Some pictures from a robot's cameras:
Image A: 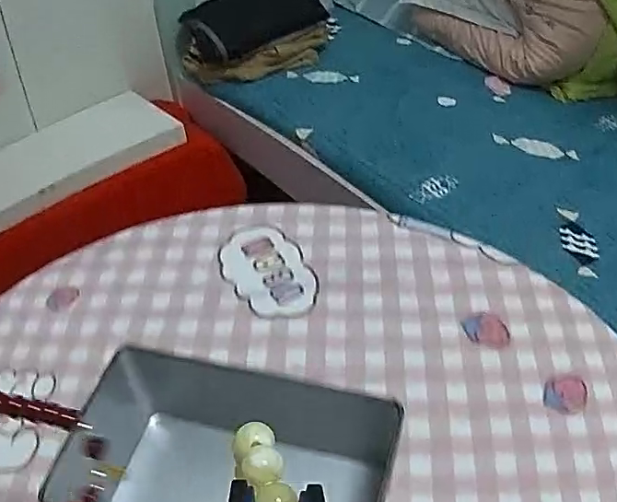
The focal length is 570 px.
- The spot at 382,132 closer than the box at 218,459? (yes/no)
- No.
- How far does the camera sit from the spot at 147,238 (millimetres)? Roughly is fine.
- 441 millimetres or so.
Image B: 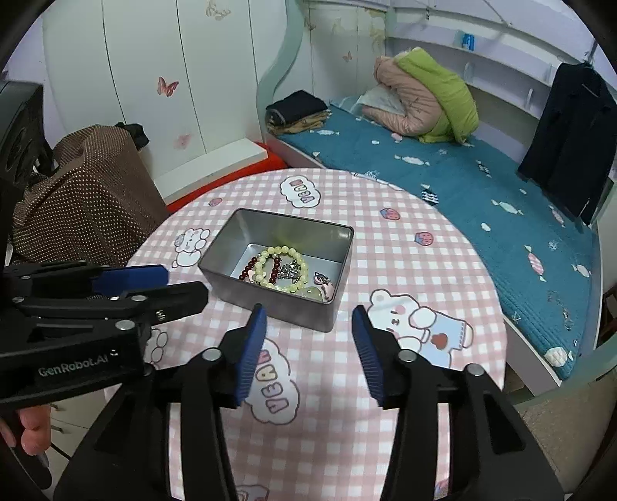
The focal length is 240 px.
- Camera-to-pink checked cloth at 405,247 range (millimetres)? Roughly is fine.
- I'd say 309 millimetres.
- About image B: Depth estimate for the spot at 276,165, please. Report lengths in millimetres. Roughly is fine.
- 1222 millimetres.
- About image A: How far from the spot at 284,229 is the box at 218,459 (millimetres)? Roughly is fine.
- Roughly 197 millimetres.
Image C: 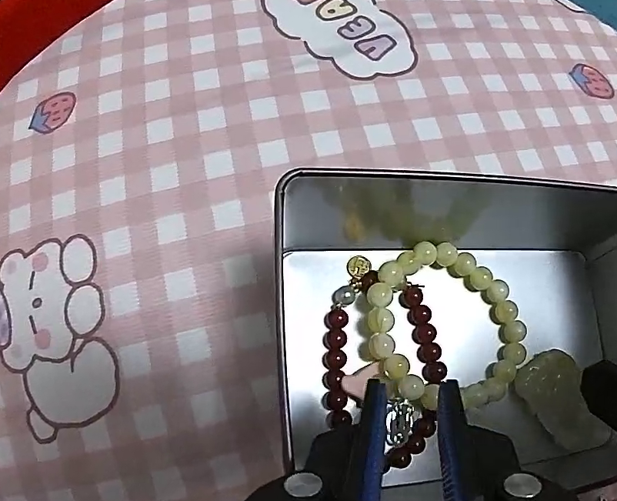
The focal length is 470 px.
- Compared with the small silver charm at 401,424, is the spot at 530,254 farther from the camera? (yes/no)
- Yes.
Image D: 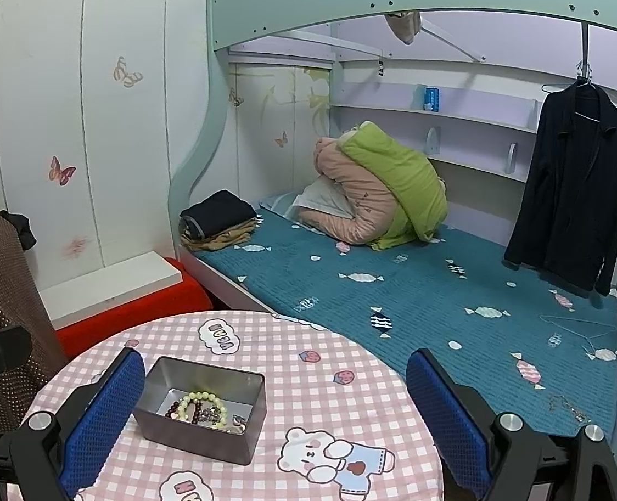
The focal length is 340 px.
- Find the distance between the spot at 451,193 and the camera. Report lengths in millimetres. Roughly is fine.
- The spot at 451,193 sits about 1765 millimetres away.
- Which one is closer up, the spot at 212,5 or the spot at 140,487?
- The spot at 140,487 is the nearer one.
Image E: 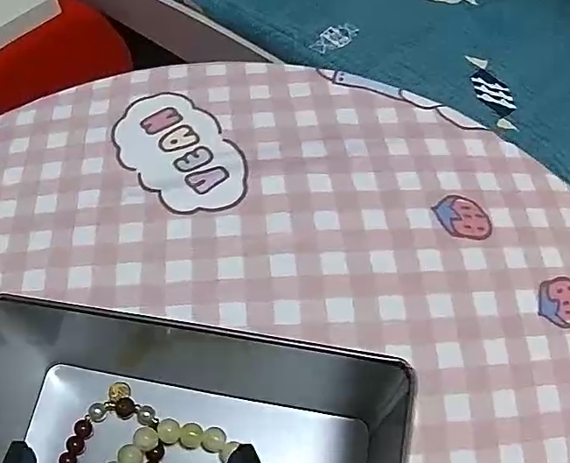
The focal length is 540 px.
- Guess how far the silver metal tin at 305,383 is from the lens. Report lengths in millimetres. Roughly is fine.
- Somewhere near 187 millimetres.
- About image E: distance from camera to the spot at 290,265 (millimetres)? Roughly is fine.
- The spot at 290,265 sits about 255 millimetres away.
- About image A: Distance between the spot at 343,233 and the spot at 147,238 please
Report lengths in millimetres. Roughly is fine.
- Approximately 153 millimetres.
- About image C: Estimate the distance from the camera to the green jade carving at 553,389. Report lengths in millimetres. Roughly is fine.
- 169 millimetres or so.
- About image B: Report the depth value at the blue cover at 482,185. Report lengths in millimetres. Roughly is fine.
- I'd say 857 millimetres.
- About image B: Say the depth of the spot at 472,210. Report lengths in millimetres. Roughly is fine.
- Close to 753 millimetres.
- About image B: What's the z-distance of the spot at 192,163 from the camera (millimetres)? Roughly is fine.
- I'd say 1213 millimetres.
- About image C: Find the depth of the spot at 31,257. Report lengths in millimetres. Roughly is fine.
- Looks like 182 millimetres.
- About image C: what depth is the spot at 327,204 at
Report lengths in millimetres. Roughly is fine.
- 145 millimetres or so.
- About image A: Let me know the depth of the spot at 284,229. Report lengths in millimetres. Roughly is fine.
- The depth is 438 millimetres.
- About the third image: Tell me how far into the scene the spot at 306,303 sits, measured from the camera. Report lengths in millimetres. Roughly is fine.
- 181 millimetres, roughly.
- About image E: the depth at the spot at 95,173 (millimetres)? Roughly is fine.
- I'd say 284 millimetres.
